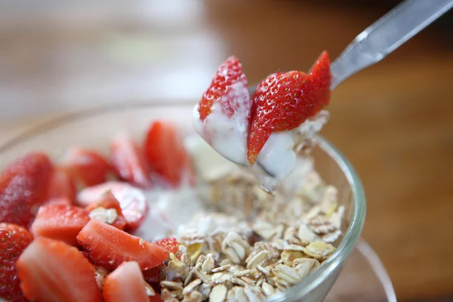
How long do you think the red strawberry piece at <286, 103> is (meters)? No need to be exact. About 0.03 meters.
What depth does the camera see the red strawberry piece at <286, 103> at (meters)? No need to be exact. About 0.21 meters.
